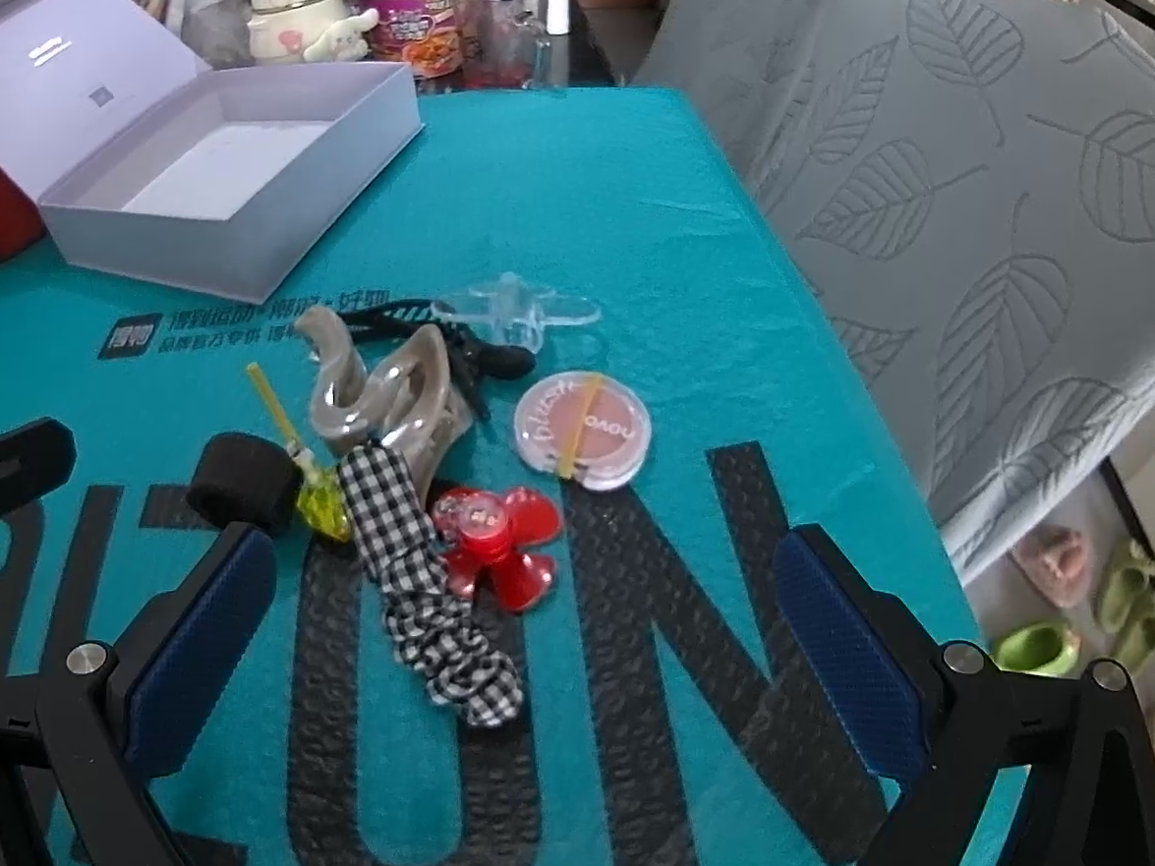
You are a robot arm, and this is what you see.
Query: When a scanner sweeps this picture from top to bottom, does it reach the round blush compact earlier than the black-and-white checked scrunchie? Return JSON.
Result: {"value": "yes"}
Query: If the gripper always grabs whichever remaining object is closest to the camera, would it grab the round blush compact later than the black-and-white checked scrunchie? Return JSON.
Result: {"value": "yes"}
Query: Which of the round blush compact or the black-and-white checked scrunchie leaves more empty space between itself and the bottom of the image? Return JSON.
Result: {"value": "the round blush compact"}
